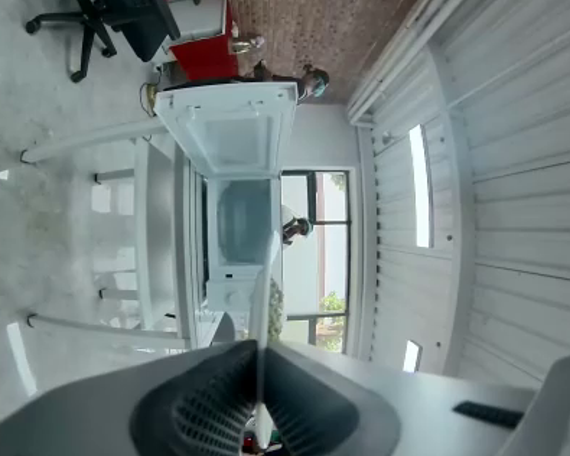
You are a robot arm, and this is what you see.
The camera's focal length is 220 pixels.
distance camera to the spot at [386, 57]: 2.016 m
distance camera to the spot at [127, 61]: 1.086 m
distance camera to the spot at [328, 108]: 3.302 m
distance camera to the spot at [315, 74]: 1.632 m
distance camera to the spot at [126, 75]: 1.104 m
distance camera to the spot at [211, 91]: 0.280 m
